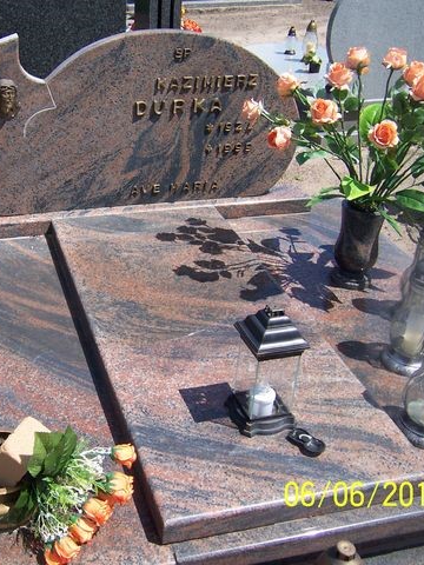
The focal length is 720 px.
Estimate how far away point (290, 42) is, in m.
5.553
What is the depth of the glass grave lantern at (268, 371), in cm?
169.7
